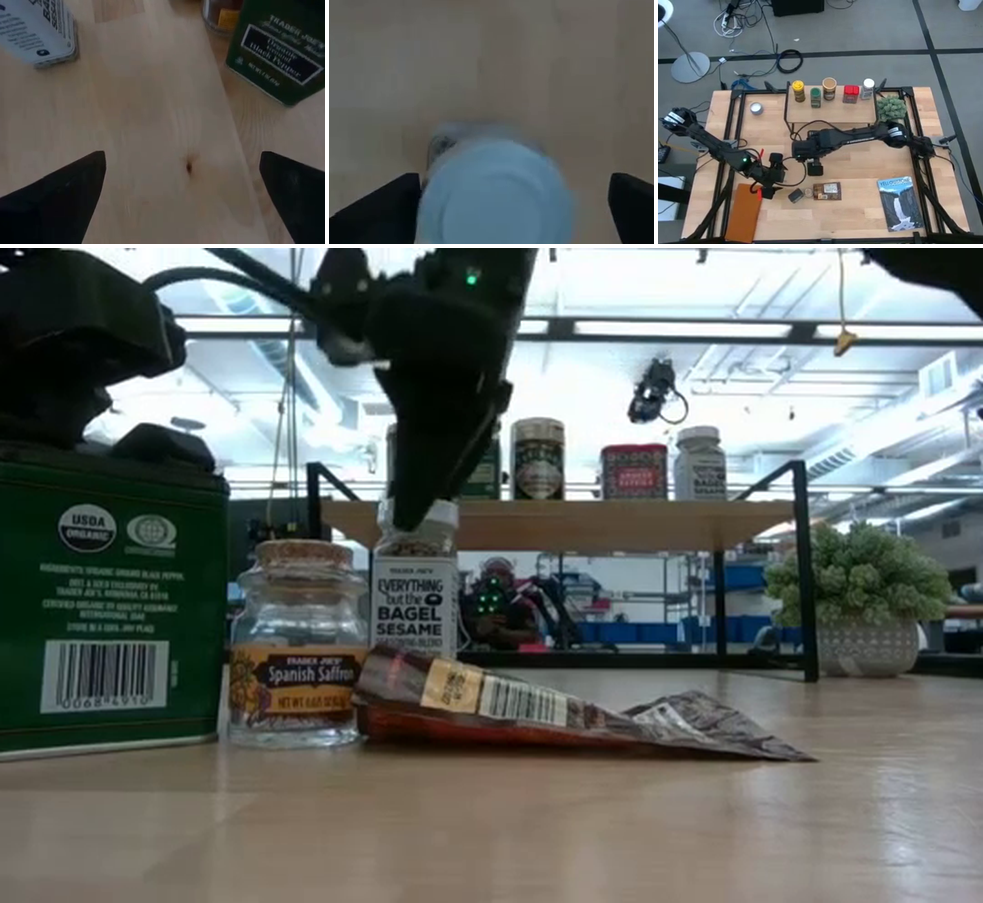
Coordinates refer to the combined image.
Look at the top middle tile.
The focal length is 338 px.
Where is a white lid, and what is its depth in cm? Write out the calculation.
Location: (496, 213)
Endpoints: (421, 197), (574, 224)
Apparent size = sqrt((574 - 421)^2 + (224 - 197)^2) = 155 px
Actual size ≈ 4.6 cm
Depth = focal length * actual size / apparent size = 338 * 4.6 / 155 = 10.0 cm
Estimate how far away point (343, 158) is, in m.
0.19
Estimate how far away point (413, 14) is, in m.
0.19
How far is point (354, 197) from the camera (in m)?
0.19
